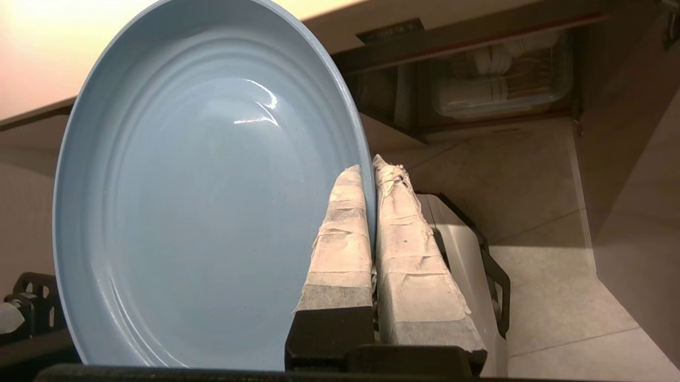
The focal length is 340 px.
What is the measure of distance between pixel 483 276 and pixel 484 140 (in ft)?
1.428

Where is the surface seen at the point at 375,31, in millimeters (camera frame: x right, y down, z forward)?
(34, -159, 333)

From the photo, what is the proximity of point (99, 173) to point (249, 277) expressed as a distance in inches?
4.51

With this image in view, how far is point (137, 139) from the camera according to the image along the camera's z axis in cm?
20.3

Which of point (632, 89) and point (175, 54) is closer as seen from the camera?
point (175, 54)

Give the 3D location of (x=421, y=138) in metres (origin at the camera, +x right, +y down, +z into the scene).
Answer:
(0.238, -0.166, 1.022)

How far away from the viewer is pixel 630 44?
417mm

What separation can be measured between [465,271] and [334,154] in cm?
79.9

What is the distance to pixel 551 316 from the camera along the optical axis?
1003mm

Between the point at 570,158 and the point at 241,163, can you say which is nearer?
the point at 241,163

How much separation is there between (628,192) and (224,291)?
0.607m

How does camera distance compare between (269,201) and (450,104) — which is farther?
(450,104)

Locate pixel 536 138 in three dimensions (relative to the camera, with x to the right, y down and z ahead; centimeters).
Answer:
(57.4, -16.6, 100.2)

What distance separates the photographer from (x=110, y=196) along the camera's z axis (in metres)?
0.207

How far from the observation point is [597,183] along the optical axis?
732 mm

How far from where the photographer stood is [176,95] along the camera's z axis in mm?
193

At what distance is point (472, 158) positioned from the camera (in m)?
1.088

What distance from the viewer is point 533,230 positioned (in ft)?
3.330

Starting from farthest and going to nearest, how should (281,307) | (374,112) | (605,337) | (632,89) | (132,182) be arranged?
(605,337) → (374,112) → (632,89) → (132,182) → (281,307)

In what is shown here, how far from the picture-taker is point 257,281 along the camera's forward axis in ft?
0.577

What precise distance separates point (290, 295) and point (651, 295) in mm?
581

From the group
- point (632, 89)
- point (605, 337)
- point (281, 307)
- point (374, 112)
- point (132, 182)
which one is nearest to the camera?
point (281, 307)

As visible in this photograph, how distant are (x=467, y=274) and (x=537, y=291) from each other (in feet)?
1.055
